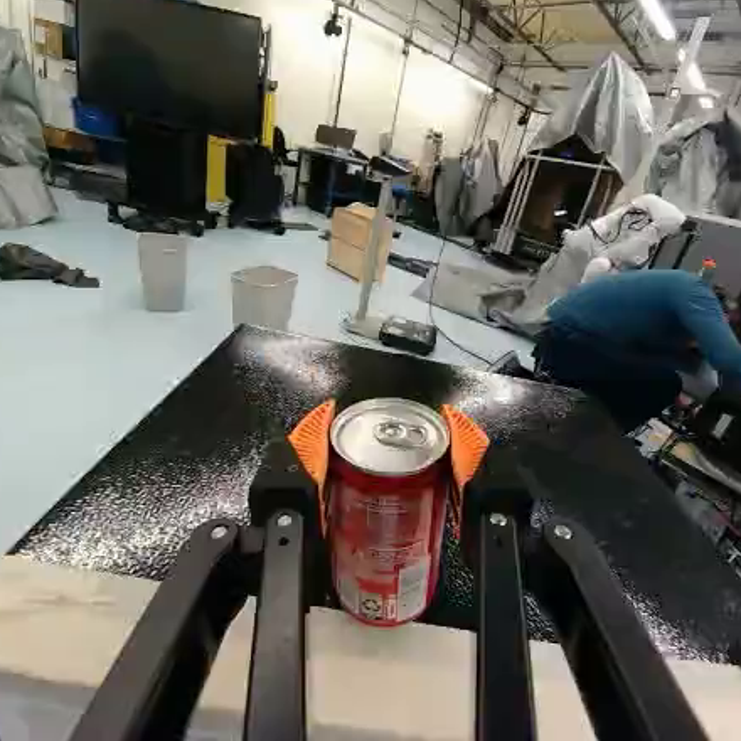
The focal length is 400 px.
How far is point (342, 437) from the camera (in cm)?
18.2
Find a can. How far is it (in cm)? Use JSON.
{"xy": [388, 479], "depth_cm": 16.8}
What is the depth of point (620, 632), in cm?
9.3
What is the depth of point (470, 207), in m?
8.305
